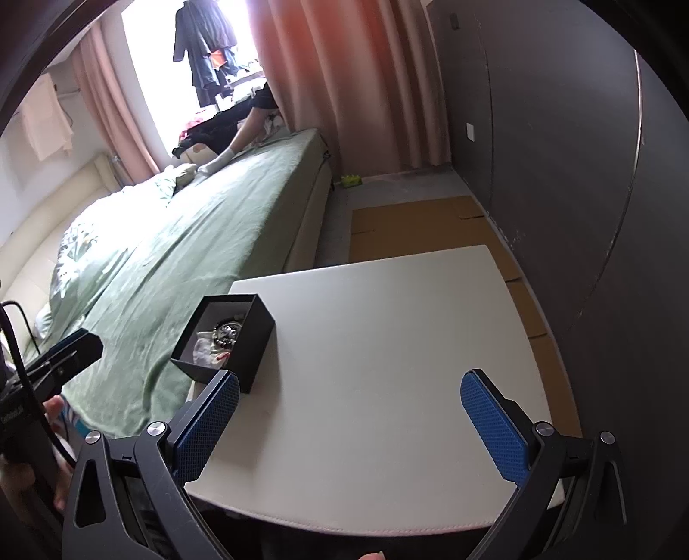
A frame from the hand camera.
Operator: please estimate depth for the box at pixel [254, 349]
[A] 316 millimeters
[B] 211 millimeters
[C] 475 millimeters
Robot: [A] 316 millimeters
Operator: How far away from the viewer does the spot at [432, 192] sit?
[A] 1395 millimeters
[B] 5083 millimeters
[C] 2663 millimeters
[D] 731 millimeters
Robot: [A] 1395 millimeters
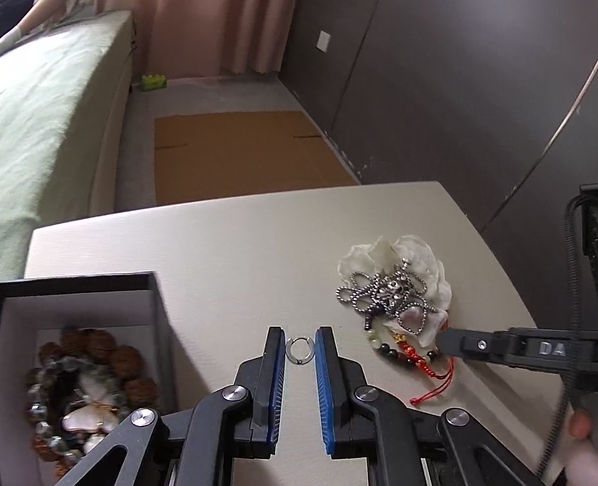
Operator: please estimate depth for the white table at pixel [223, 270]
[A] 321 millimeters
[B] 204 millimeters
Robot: [B] 204 millimeters
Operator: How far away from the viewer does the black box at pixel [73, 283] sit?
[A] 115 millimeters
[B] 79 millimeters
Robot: [A] 115 millimeters
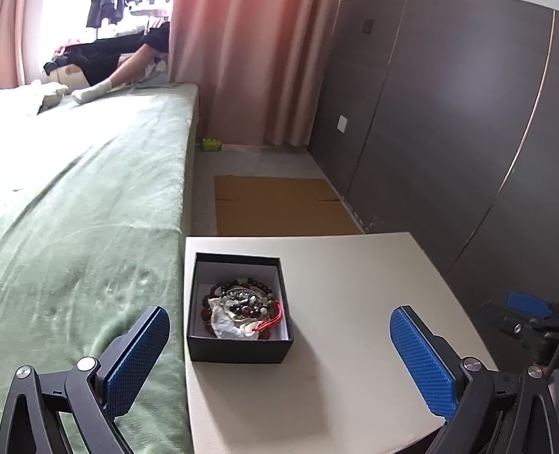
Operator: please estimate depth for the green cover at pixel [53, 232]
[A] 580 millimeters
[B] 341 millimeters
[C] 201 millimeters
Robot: [B] 341 millimeters
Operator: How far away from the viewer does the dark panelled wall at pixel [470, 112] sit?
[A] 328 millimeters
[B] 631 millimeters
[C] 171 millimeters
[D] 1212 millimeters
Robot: [B] 631 millimeters
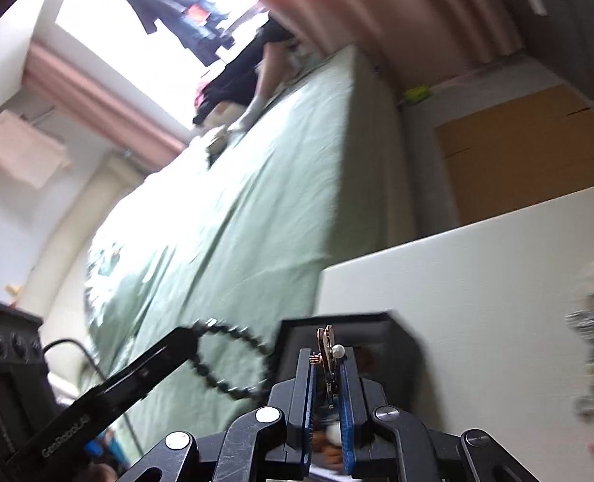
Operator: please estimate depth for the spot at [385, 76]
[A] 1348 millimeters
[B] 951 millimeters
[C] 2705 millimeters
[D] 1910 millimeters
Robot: [A] 1348 millimeters
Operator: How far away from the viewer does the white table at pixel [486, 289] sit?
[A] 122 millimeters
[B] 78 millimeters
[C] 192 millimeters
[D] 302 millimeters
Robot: [C] 192 millimeters
